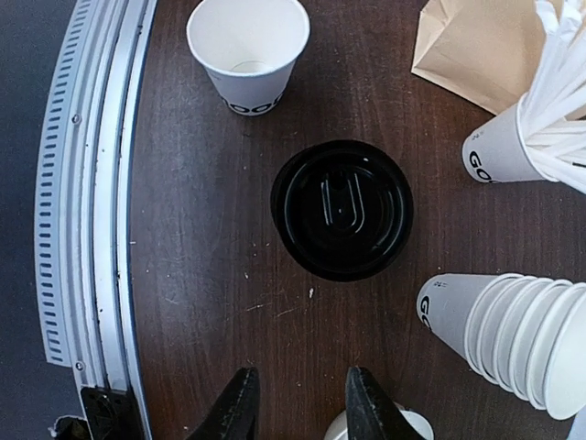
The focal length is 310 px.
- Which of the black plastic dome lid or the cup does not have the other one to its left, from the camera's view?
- The cup.
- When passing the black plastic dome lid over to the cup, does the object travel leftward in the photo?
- Yes.
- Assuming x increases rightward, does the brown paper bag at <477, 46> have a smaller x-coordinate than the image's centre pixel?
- No.
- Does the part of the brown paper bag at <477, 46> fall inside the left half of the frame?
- No.
